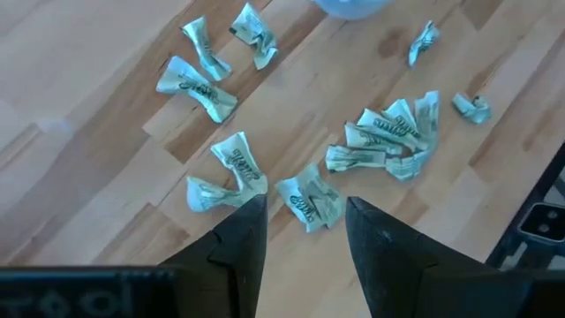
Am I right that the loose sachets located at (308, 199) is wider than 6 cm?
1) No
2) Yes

1)

